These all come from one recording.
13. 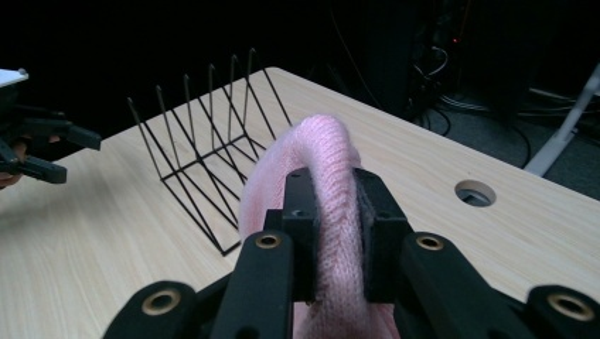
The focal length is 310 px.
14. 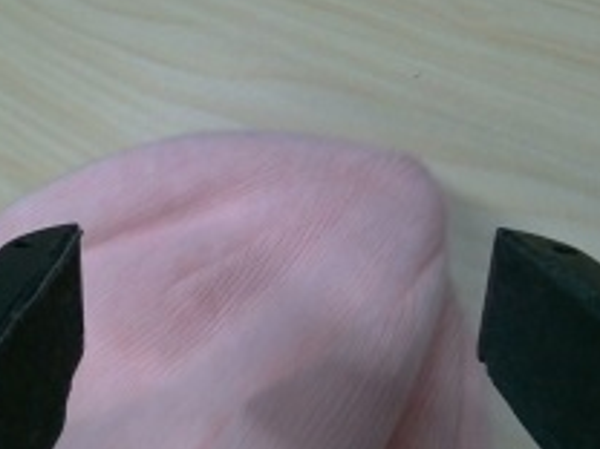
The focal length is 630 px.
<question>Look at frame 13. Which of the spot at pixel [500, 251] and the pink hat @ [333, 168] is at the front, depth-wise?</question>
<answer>The pink hat @ [333, 168]</answer>
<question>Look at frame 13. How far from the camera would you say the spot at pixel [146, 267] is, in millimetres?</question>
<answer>Roughly 366 millimetres</answer>
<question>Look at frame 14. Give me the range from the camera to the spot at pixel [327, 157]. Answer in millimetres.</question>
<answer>Roughly 195 millimetres</answer>
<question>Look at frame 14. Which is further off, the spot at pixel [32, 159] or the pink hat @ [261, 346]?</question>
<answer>The spot at pixel [32, 159]</answer>
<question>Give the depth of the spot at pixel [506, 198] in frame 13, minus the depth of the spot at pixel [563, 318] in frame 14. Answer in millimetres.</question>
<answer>306 millimetres</answer>
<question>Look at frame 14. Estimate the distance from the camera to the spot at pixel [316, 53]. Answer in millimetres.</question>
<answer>Roughly 231 millimetres</answer>
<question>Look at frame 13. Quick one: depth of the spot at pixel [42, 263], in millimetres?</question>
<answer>Roughly 387 millimetres</answer>
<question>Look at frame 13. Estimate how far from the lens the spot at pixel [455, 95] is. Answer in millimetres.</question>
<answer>Roughly 1837 millimetres</answer>
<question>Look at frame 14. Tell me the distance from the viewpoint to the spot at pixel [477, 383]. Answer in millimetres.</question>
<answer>Roughly 174 millimetres</answer>
